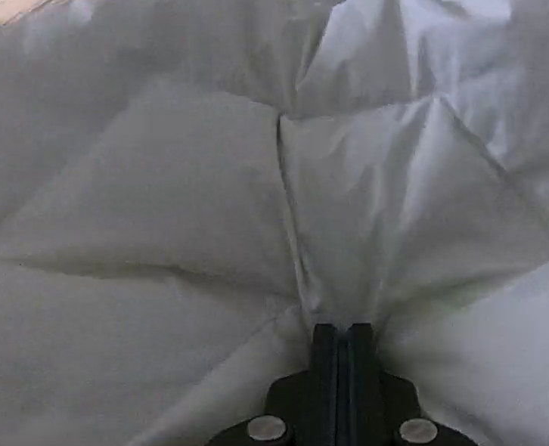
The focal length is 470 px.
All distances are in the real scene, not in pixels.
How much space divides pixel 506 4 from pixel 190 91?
0.105 meters

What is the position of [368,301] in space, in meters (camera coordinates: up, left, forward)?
(-0.022, -0.027, 0.130)

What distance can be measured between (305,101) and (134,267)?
0.073 m

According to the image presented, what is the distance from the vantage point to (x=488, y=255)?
12.2 cm

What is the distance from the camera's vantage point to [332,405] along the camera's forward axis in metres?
0.091

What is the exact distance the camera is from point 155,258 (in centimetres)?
13.0

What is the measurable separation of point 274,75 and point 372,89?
0.033m

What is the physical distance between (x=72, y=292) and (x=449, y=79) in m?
0.129

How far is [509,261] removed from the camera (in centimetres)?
12.0

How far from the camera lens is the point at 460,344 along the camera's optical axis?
0.115 m

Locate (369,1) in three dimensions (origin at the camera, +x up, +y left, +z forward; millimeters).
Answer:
(79, -32, 149)

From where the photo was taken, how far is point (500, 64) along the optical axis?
11.8 cm

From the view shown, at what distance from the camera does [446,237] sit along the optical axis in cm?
12.4

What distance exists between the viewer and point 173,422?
3.98 inches

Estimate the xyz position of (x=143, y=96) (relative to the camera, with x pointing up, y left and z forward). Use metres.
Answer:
(0.042, 0.045, 0.147)

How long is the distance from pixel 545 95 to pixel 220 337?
0.114 m

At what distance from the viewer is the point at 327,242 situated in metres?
0.134

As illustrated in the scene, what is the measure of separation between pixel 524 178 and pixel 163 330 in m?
0.110
